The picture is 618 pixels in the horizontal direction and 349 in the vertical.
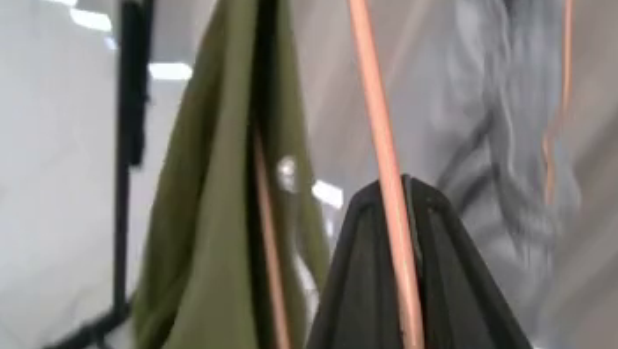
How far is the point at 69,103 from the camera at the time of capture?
1636 millimetres

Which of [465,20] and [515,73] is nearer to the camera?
[515,73]

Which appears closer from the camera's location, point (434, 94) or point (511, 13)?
point (511, 13)

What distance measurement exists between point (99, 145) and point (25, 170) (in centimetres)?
19.3

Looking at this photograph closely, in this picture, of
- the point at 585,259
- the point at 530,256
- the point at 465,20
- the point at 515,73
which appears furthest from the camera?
the point at 585,259

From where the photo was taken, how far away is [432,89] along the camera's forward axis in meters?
0.588

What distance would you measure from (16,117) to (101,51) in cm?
37.6

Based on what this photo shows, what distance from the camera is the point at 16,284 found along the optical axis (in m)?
1.211

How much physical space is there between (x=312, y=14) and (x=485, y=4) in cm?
91.6

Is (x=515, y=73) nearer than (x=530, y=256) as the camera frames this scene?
No

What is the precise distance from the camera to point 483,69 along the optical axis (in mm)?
476

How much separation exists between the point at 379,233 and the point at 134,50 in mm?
749

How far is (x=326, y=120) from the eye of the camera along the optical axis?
1.496 metres

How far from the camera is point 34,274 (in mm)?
1241

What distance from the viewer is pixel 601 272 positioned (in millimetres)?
1176

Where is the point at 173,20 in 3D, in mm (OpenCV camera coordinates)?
(-385, -439, 1692)

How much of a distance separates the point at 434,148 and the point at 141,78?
46.8 centimetres

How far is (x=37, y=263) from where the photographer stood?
1.260 meters

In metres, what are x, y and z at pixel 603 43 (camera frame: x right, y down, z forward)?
(0.524, -0.233, 0.992)

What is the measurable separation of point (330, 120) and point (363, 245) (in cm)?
140.0

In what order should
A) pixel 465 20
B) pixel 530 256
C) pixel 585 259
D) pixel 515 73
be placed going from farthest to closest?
pixel 585 259, pixel 465 20, pixel 515 73, pixel 530 256

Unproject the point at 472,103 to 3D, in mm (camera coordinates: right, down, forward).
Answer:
(137, -59, 472)

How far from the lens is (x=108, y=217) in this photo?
4.563 feet
